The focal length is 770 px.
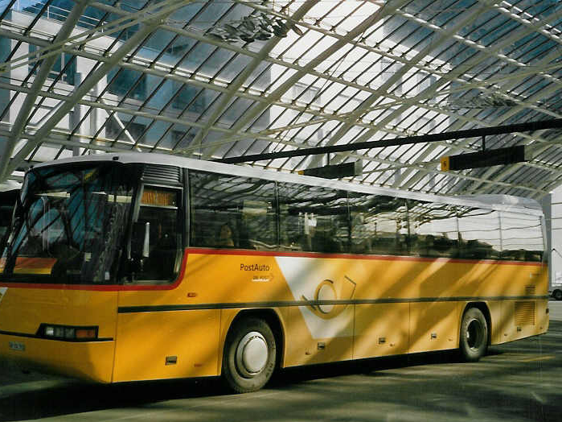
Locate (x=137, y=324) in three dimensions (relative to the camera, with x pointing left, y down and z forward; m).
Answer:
(1.68, 1.33, 9.08)

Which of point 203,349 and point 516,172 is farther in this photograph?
point 516,172

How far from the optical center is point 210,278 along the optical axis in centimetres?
998

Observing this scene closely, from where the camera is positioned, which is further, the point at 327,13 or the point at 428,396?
the point at 327,13

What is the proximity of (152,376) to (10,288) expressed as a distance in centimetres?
203

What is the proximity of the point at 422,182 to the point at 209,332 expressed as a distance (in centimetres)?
4224

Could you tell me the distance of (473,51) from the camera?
3481cm

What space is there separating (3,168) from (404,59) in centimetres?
1707

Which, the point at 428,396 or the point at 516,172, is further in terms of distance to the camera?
the point at 516,172

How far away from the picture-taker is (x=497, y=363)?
14182 mm

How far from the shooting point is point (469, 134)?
60.2ft

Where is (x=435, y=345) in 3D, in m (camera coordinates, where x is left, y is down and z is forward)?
(-2.82, 2.44, 13.91)

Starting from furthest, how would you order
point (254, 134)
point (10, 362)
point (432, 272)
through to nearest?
point (254, 134) > point (432, 272) > point (10, 362)

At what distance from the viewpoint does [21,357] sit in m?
9.16

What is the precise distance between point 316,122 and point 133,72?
947 cm

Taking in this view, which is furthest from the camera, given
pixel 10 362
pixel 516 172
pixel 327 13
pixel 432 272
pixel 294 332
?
pixel 516 172

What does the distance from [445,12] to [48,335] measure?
25.7 m

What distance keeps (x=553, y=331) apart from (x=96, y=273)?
16365mm

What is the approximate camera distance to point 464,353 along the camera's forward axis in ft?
48.1

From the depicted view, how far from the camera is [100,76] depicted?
90.7 feet

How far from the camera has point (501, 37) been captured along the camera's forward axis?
34125 mm

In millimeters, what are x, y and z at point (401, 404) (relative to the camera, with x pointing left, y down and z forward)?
(-1479, 2371, 9353)

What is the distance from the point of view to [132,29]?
26.9 m
